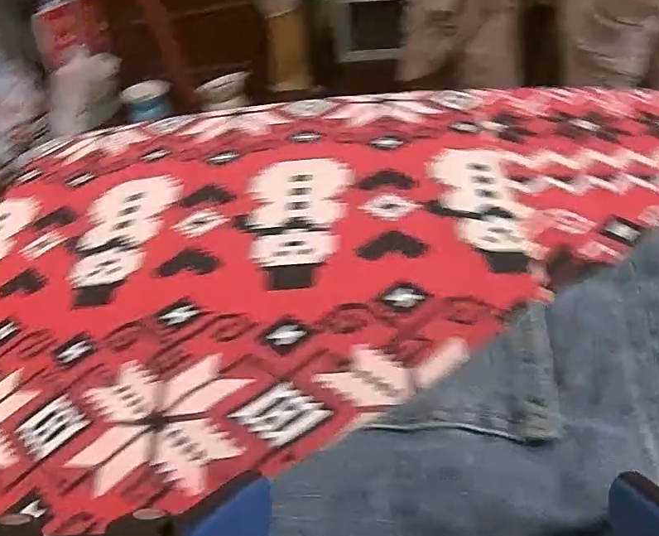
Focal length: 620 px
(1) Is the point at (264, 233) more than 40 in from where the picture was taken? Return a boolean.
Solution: False
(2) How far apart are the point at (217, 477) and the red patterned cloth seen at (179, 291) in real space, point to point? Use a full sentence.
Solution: Between the point at (217, 477) and the red patterned cloth seen at (179, 291), the distance is 5.4 in.
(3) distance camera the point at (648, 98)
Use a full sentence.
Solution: The camera is separated from the point at (648, 98) by 20.5 in.
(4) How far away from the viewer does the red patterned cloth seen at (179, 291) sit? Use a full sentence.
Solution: In camera coordinates, the red patterned cloth seen at (179, 291) has a depth of 14.7 in.
